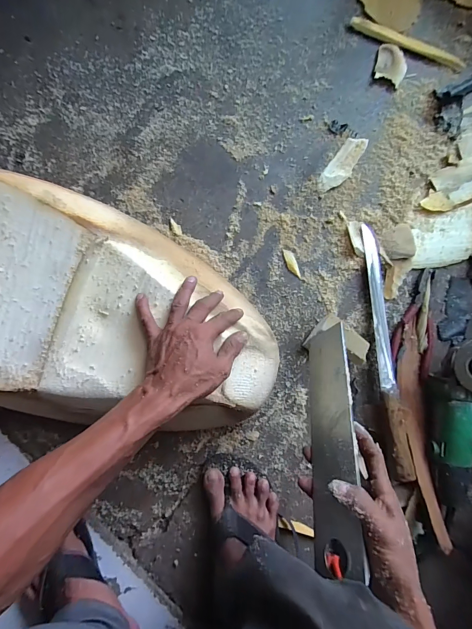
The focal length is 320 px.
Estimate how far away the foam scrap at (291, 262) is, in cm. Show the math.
Opposite edges: (287, 249), (299, 279)
Physical size ≈ 5.7 cm
Size in the image = √((299 - 287)² + (279 - 249)²) = 32 px
Depth = focal length · physical size / size in the image = 320 · 5.7 / 32 = 57.0 cm
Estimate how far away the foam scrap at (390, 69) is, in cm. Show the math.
Opposite edges: (395, 45), (395, 89)
Physical size ≈ 8.6 cm
Size in the image = 89 - 45 = 44 px
Depth = focal length · physical size / size in the image = 320 · 8.6 / 44 = 62.5 cm
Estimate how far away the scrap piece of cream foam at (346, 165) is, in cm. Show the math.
Opposite edges: (363, 138), (323, 193)
Physical size ≈ 12.5 cm
Size in the image = √((363 - 323)² + (193 - 138)²) = 68 px
Depth = focal length · physical size / size in the image = 320 · 12.5 / 68 = 58.8 cm
